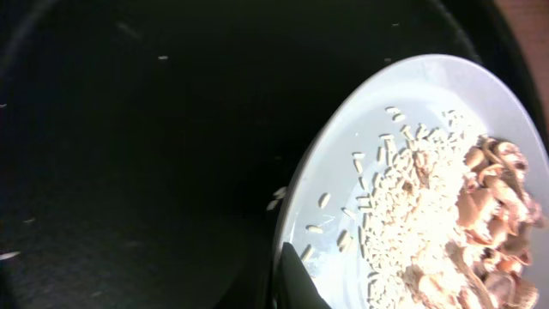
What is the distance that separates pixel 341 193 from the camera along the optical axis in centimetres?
11.5

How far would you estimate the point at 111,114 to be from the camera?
5.66 inches

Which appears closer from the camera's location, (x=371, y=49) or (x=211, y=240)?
(x=211, y=240)

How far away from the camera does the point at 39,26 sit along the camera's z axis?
0.137 meters

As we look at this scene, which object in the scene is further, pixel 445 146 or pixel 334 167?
pixel 445 146

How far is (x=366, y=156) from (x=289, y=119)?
0.063 meters

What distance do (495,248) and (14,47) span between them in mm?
258

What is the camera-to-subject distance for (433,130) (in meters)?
0.133

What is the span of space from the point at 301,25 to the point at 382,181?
0.115 metres

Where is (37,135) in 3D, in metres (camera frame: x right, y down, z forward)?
(-0.114, -0.009, 0.133)

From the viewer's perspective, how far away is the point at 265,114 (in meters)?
0.167

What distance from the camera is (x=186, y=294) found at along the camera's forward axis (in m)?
0.145

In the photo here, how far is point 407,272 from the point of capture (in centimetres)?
12.6

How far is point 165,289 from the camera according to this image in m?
0.142

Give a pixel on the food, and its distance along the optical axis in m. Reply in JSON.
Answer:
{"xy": [480, 206], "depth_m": 0.138}

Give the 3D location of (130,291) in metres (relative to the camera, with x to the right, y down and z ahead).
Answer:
(-0.070, 0.069, 0.138)
